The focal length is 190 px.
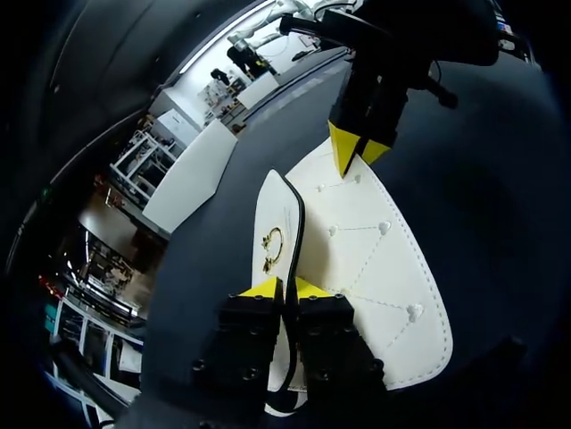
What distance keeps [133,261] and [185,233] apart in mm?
4142

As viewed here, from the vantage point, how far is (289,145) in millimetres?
398

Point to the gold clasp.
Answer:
(272, 249)

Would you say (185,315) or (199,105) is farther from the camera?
(199,105)

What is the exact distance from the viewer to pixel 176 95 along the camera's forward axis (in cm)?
423.5

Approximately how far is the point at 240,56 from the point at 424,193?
4775 millimetres

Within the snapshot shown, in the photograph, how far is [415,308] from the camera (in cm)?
6.4

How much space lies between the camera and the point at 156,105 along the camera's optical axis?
400.0 centimetres

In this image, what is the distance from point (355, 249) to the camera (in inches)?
4.03

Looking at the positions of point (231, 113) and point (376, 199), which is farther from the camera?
point (231, 113)

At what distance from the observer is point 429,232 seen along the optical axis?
0.415 ft

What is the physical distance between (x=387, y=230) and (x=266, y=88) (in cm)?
155.9

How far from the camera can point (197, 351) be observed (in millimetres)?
205

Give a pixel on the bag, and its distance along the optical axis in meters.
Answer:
(375,259), 0.090 meters

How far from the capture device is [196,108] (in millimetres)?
4870

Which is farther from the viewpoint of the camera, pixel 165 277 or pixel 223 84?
pixel 223 84

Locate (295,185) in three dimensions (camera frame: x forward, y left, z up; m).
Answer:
(0.185, -0.010, 0.027)

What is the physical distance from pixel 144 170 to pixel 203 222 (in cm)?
363.1

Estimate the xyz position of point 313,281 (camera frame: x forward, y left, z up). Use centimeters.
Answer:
(11.8, -1.9, -4.5)
